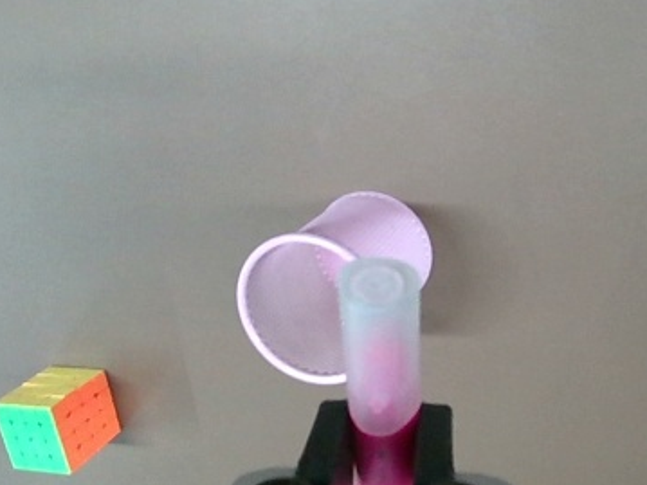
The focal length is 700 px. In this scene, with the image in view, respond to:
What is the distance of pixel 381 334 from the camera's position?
13.0 centimetres

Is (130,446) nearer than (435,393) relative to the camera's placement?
No

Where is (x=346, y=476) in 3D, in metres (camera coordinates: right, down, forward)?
(0.005, 0.050, 0.152)

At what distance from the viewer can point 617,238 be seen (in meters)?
0.401

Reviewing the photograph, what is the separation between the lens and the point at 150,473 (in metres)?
0.641

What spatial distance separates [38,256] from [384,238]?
32.5 centimetres

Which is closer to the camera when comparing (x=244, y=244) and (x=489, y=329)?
(x=489, y=329)

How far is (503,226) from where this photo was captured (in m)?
0.428

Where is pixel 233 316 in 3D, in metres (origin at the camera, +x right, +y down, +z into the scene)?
(-0.066, 0.055, 0.543)

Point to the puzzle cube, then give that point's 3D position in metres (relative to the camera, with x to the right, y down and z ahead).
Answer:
[60, 419], at (-0.199, 0.135, 0.576)

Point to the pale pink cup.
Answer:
(368, 244)

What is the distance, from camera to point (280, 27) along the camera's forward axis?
445 mm

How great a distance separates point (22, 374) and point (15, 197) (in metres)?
0.168

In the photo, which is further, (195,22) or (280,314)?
(195,22)

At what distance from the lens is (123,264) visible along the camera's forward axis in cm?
57.0

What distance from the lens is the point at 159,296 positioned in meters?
0.566

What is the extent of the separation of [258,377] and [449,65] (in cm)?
28.3

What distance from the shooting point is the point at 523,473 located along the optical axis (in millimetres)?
485

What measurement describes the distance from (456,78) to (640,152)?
11.6cm
